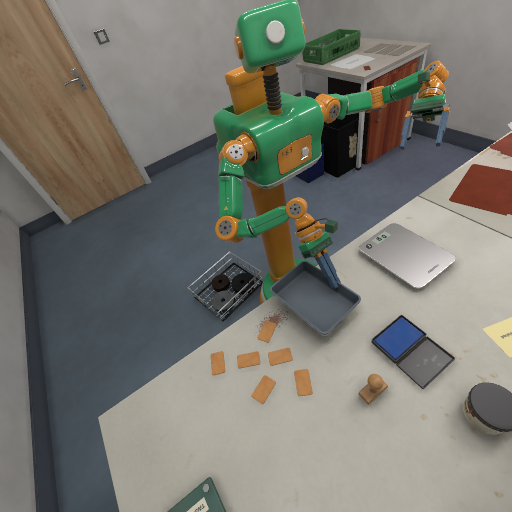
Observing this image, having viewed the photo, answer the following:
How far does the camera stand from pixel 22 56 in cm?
206.0

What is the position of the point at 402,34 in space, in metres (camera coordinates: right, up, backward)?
(1.173, 1.773, -2.351)

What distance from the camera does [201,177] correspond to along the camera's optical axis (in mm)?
2912

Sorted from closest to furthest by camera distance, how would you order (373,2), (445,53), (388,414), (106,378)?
1. (388,414)
2. (106,378)
3. (445,53)
4. (373,2)

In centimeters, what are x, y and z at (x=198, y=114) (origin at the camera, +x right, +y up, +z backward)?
(-59.8, 147.1, -305.2)

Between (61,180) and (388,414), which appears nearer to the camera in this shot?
(388,414)

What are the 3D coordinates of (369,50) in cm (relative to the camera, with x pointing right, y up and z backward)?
(87.7, 158.8, -227.0)

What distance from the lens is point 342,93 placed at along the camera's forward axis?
2317mm

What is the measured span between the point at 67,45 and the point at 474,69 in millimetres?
2940

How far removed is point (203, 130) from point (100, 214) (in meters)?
1.38

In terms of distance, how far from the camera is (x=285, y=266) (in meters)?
1.55

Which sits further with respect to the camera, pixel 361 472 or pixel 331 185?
pixel 331 185

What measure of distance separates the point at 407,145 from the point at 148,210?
239.3 centimetres

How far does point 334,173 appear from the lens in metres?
2.46

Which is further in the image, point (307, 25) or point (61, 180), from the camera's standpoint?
point (307, 25)

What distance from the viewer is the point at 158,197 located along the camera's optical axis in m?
2.82

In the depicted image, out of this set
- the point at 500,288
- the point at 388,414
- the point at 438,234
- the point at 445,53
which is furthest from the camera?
the point at 445,53

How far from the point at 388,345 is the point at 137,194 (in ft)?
9.22

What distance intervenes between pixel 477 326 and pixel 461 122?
2311 millimetres

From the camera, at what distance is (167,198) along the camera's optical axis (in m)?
2.77

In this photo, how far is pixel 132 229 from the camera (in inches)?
100.37

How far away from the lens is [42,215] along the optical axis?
2764mm

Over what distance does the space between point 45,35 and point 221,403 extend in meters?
2.73
